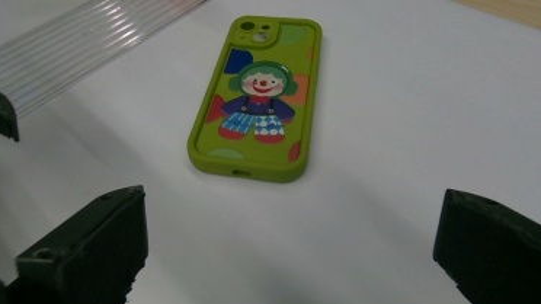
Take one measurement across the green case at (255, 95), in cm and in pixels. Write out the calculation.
Physical span ≈ 7.4 cm
Endpoints: (207, 90), (313, 103)
Span in pixels = √((313 − 207)² + (103 − 90)²) = 107 px
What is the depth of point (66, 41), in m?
0.284
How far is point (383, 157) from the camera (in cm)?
20.0
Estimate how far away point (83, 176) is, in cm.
20.7
